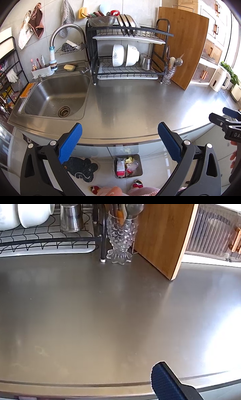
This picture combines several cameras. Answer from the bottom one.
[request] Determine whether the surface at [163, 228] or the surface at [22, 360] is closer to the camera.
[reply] the surface at [22, 360]
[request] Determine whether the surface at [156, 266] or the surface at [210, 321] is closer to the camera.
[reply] the surface at [210, 321]
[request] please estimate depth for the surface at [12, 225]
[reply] 496 mm
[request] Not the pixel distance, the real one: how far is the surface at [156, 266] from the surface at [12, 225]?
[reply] 415 mm
